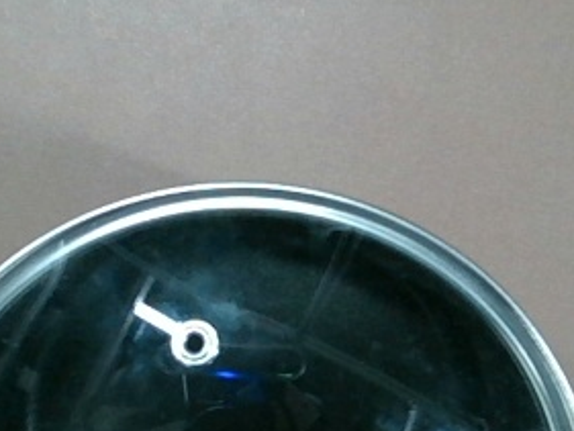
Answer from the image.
### Depth estimate for the surface at (x=311, y=346), please.
a) 0.08 metres
b) 0.17 metres
b) 0.17 metres

### What's the distance from my viewpoint to the surface at (x=432, y=178)?
a) 0.41 metres
b) 0.63 metres
c) 0.26 metres
c) 0.26 metres

### What's the distance to the surface at (x=80, y=423) from the camera position?
a) 0.17 metres
b) 0.11 metres
c) 0.07 metres
d) 0.25 metres
a) 0.17 metres

### How far from the camera would you say the surface at (x=311, y=291) is?
a) 0.06 metres
b) 0.29 metres
c) 0.11 metres
d) 0.17 metres
d) 0.17 metres

### What's the camera's distance to the surface at (x=380, y=80)?
a) 0.12 metres
b) 0.26 metres
c) 0.05 metres
b) 0.26 metres

